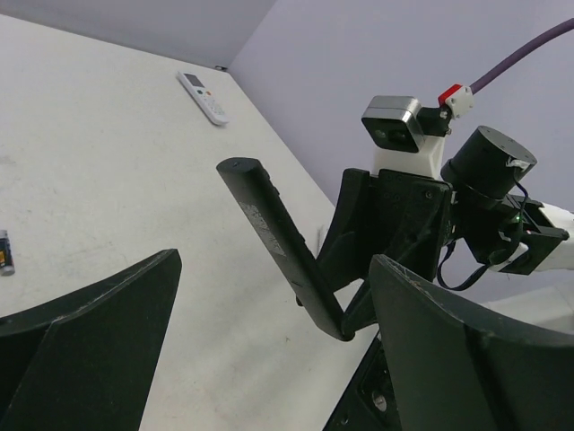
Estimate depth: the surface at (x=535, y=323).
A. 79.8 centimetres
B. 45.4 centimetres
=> B
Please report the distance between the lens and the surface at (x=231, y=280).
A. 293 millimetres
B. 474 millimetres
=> B
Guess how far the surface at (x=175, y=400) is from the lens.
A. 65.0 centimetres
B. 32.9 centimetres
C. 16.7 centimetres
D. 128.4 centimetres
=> B
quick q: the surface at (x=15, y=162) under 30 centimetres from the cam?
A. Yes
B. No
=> B
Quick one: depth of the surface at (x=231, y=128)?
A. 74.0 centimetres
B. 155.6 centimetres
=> A
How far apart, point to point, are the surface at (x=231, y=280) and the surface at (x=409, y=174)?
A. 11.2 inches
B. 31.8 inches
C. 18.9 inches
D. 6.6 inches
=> A
